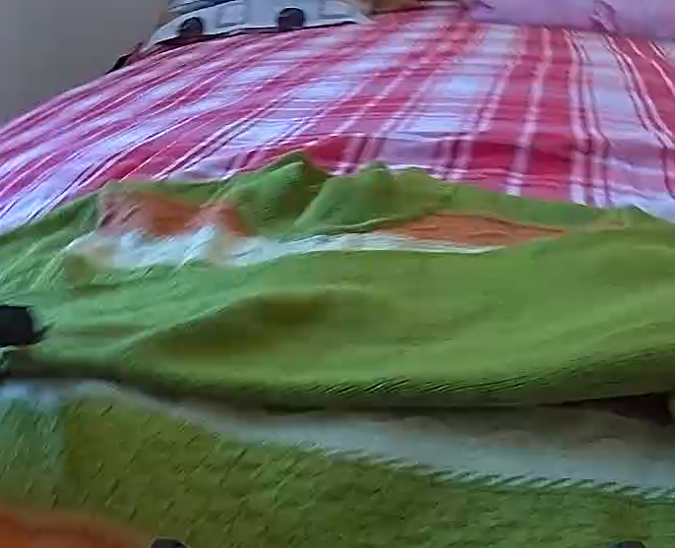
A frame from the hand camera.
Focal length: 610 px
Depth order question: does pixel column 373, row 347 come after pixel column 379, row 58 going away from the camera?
no
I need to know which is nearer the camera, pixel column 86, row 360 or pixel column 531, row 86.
pixel column 86, row 360
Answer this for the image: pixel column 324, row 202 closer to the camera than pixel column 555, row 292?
no
